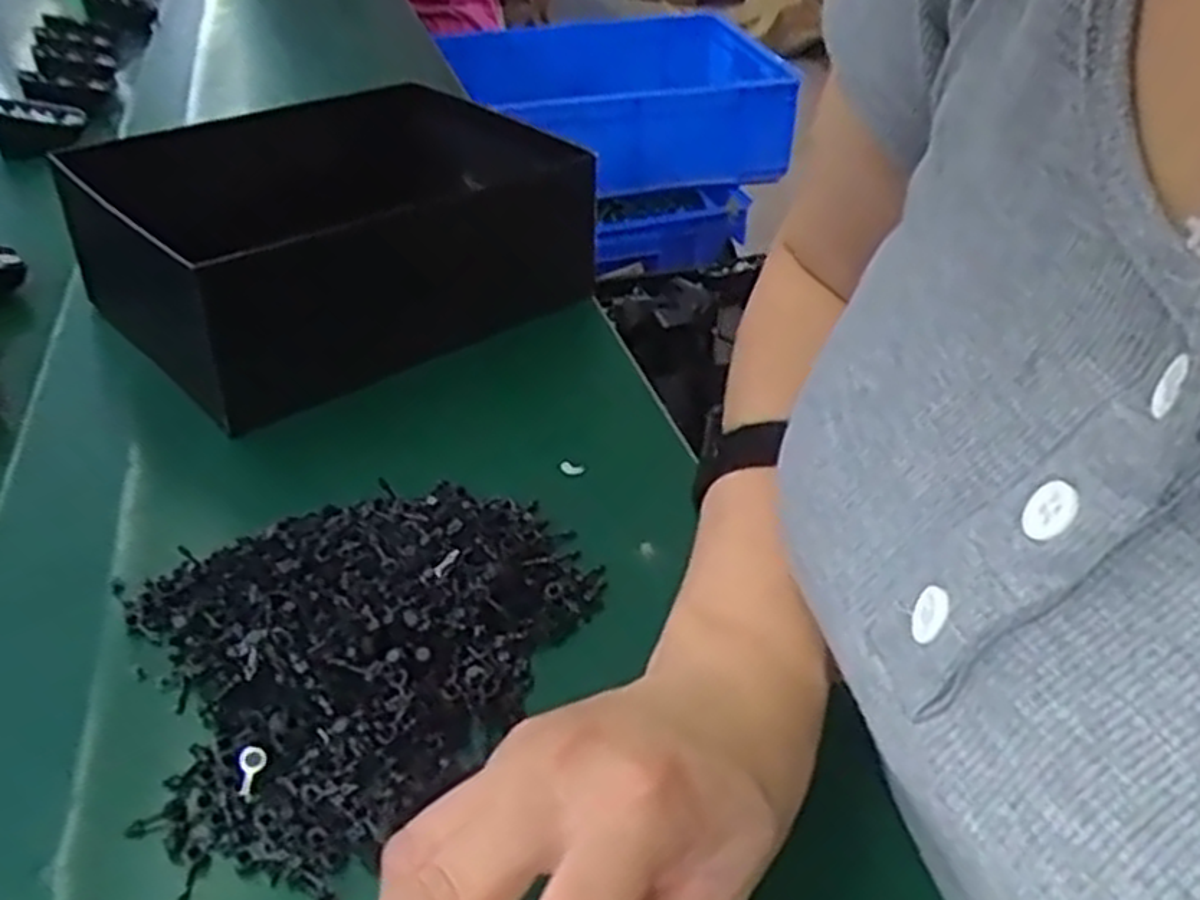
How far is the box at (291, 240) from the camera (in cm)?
56.9
